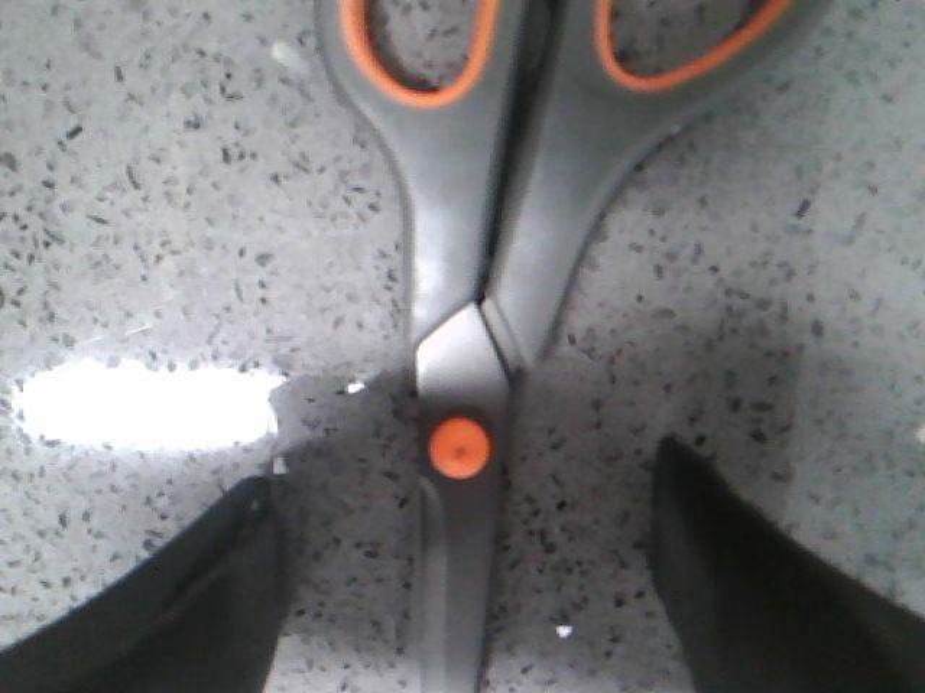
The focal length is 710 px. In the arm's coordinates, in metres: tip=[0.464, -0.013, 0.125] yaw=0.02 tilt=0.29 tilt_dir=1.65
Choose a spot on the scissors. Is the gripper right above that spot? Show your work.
Scissors: pixel (506, 201)
Going straight down, the gripper lands at: (476, 517)
Gap right in the image ≈ 0.006 m
Gap up in the image ≈ 0.052 m
Image right, in the arm's axes = (cos(yaw), sin(yaw)) = (cos(0.02), sin(0.02)) = (1.000, 0.020)
Image up, in the arm's axes = (-sin(yaw), cos(yaw)) = (-0.020, 1.000)
Move = gap right × image right + gap up × image up = 0.006 × (1.000, 0.020) + 0.052 × (-0.020, 1.000) = (0.005, 0.052) m
New position = tip + move = (0.464, -0.013) + (0.005, 0.052) = (0.469, 0.039) m
Distance to move = √(0.005² + 0.052²) = 0.052 m
Lined up (within 0.02 m)? 0.052 ≥ 0.02, so no
